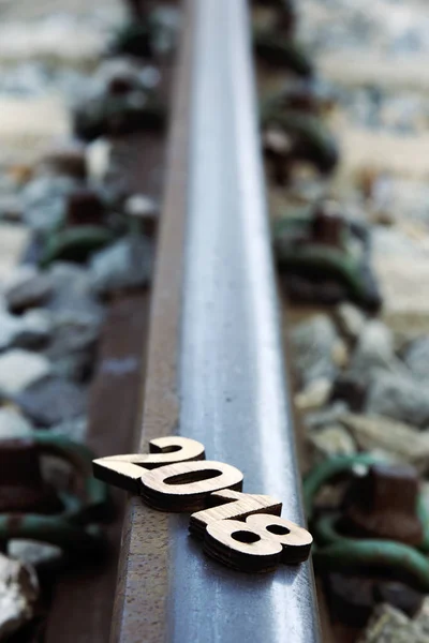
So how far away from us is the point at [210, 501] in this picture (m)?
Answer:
0.581 meters
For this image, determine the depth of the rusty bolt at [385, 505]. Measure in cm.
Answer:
74.3 centimeters
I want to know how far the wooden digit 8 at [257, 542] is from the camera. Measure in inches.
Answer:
21.8 inches
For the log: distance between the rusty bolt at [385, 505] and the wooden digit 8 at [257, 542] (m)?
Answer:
0.200 meters
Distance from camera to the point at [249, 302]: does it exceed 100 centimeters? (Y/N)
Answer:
N
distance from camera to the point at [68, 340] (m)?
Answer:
0.972 meters
